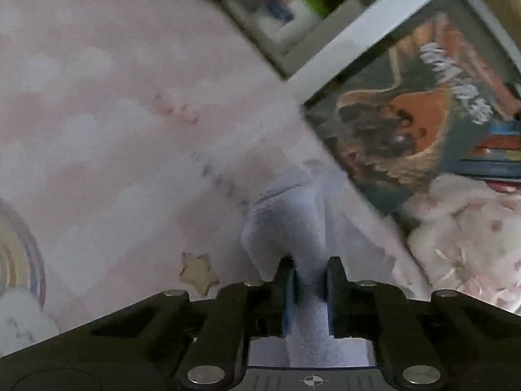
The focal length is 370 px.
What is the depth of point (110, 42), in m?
0.237
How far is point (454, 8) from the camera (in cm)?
64.7
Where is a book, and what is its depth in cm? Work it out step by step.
Position in the image: (418, 106)
Opposite edges: (369, 61), (453, 163)
Span in the image = √((453 − 369)² + (163 − 61)²) = 132 px
True span ≈ 16.8 cm
Distance = focal length × true span ÷ span in the image = 370 × 16.8 ÷ 132 = 47.1 cm
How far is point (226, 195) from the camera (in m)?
0.251
